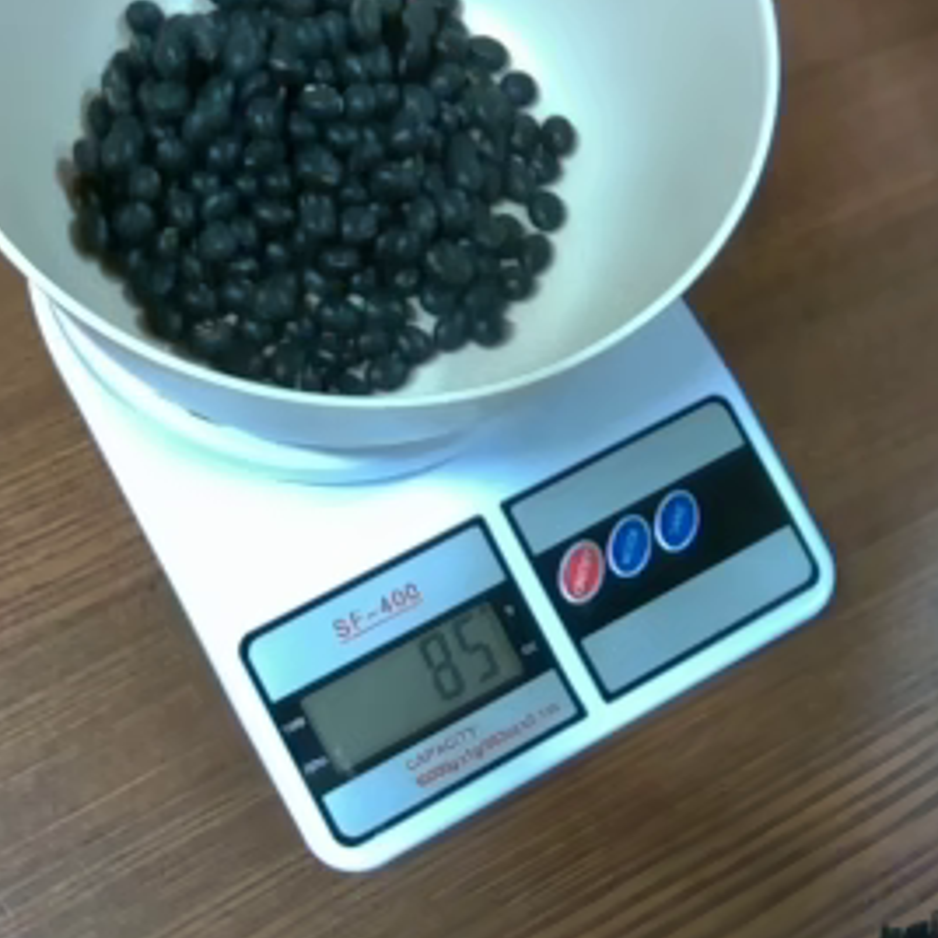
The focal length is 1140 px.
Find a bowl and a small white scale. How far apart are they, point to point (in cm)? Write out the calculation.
Bowl: pixel (642, 29), depth ≈ 26.3 cm
Small white scale: pixel (463, 596), depth ≈ 27.6 cm
Offset in the image plane ≈ 13.8 cm
Depth offset = 27.6 - 26.3 = 1.3 cm
Distance = √(offset in the image plane² + depth offset²) = √(13.8² + 1.3²) = 13.9 cm
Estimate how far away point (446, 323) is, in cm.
26.9
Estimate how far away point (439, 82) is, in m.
0.28
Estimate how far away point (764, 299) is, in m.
0.33
